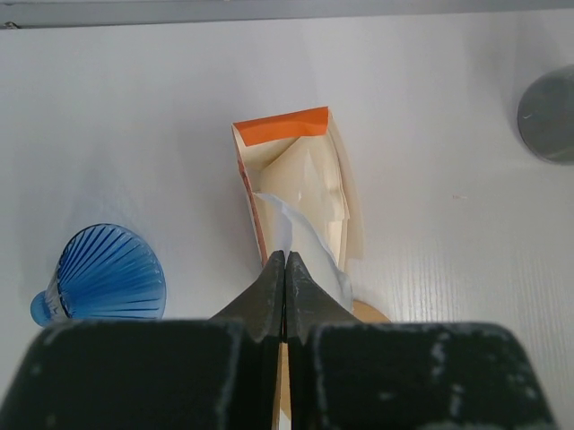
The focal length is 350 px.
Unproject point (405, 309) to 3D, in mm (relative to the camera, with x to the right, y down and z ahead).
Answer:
(104, 82, 314)

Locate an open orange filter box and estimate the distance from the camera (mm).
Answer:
(296, 171), 184 mm

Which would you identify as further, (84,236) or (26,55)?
(26,55)

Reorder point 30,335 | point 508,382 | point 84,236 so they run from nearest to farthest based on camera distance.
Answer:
point 508,382 → point 84,236 → point 30,335

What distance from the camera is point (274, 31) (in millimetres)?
319

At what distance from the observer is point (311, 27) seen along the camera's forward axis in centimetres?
32.1

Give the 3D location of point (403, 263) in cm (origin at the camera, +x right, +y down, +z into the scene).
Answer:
(10.2, 4.1, 31.6)

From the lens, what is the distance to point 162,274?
303mm

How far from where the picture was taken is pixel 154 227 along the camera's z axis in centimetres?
30.6

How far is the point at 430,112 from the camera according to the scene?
1.060ft

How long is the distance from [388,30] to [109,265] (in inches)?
12.84

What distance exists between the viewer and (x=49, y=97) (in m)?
0.31

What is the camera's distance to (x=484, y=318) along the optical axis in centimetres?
31.6

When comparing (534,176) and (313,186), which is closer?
(313,186)

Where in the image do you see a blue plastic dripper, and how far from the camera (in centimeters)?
(108, 273), 29.4 centimeters

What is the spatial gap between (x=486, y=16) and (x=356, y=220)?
0.23 m

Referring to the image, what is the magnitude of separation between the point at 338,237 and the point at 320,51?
19.7 centimetres

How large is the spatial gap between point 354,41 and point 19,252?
352 mm

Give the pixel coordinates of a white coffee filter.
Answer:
(309,243)

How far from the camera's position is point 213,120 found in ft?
1.03
